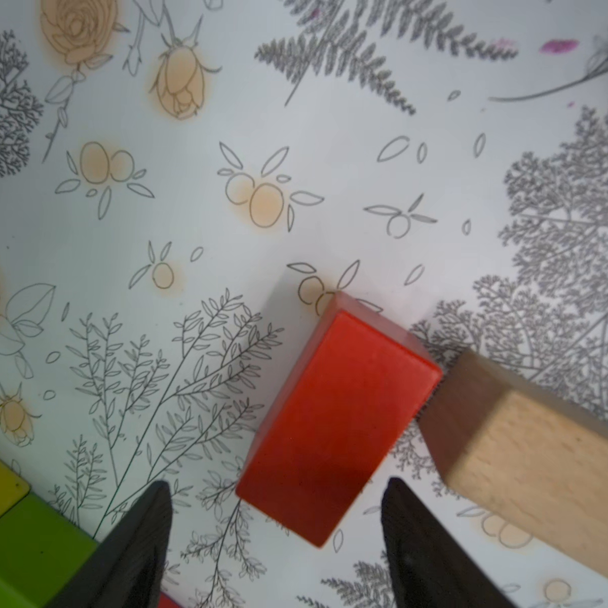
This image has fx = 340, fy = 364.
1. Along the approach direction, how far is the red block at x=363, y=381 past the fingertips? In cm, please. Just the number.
0.6
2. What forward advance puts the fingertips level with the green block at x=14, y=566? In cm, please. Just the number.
0.7
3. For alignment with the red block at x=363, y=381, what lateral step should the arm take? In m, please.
right by 0.023
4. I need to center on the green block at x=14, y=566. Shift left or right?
left
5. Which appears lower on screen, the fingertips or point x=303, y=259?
the fingertips
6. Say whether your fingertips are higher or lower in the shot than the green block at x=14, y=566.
higher
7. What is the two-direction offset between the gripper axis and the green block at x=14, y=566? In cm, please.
left by 9.3; down by 4.8
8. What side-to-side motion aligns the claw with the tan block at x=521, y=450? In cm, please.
right by 6.0
